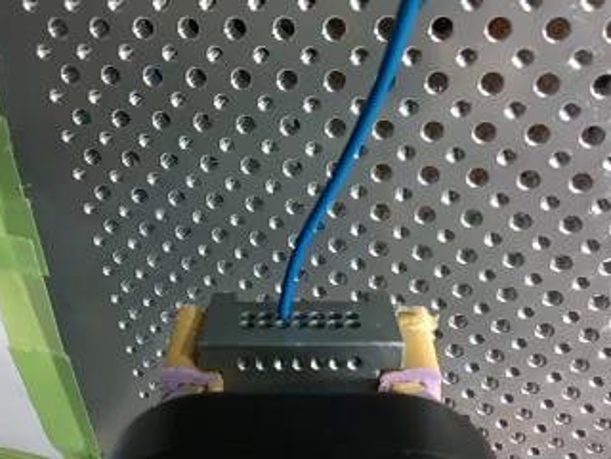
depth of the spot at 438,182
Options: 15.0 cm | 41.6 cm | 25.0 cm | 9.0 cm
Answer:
25.0 cm
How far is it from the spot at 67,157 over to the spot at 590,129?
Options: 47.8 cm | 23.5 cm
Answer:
23.5 cm
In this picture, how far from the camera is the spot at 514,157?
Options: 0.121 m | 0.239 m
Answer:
0.239 m
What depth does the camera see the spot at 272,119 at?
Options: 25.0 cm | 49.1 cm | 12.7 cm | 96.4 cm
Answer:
25.0 cm
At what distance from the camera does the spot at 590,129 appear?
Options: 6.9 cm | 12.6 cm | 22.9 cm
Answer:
22.9 cm
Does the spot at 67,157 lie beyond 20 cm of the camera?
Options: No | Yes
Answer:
Yes
